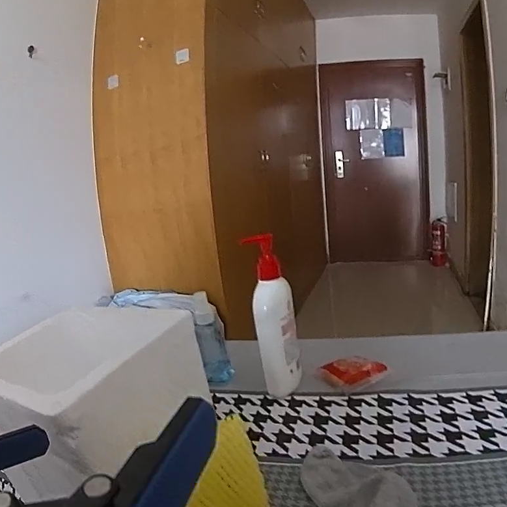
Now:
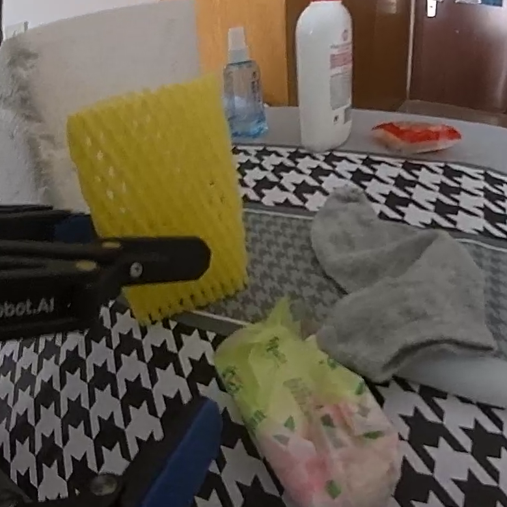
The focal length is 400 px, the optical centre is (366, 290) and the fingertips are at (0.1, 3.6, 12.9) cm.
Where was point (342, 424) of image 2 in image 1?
out of view
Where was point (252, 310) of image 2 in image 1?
out of view
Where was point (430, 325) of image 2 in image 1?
out of view
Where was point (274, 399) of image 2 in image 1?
out of view
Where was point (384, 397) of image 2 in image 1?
out of view
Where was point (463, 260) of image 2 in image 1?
[402, 489]
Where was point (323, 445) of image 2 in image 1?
out of view
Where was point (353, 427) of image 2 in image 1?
out of view
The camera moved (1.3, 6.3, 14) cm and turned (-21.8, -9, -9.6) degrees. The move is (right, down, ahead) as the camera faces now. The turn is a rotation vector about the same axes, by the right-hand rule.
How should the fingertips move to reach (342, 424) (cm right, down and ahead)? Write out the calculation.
Same point in image 1: out of view, so can't triangulate
Depth by eye ≈ 11.8 cm
Right of the camera ≈ -0.8 cm
Down from the camera ≈ 4.1 cm
Offset = (right, down, depth) - fingertips = (-0.8, 4.1, 11.8) - (0.1, 3.6, 12.9) = (-0.9, 0.5, -1.1) cm
Is that point where the fingertips would close? yes
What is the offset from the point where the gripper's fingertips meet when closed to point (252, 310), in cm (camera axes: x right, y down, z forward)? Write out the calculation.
Same point in image 1: out of view, so can't triangulate
Depth by eye ≈ 19.5 cm
Right of the camera = (x - centre x) × depth / focal length = (252 - 366) × 19.5 / 400 = -5.6 cm
Down from the camera = (y - centre y) × depth / focal length = (310 - 290) × 19.5 / 400 = 1.0 cm
Offset = (right, down, depth) - fingertips = (-5.6, 1.0, 19.5) - (0.1, 3.6, 12.9) = (-5.7, -2.6, 6.6) cm
Is that point where the fingertips would close? no
